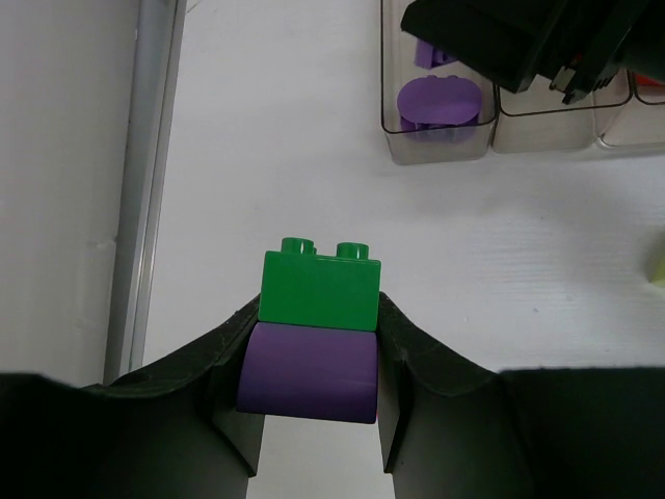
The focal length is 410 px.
Tell me the distance from the camera to the spot at (210, 174). Report lengths in centimeters.
38.6

What's the z-distance of the spot at (620, 155) from the camera in centimeters?
29.8

What is the distance between the camera and the spot at (584, 256) in centimeters?
29.1

Could you figure out which of the spot at (331, 209) and the spot at (331, 293) is farther away?
spot at (331, 209)

Kindly provide the distance between the spot at (331, 209) and the spot at (470, 125). Report lengths in centimeters.
12.8

Find which of the spot at (470, 125) and the spot at (38, 349) lies farther from the camera.
spot at (38, 349)

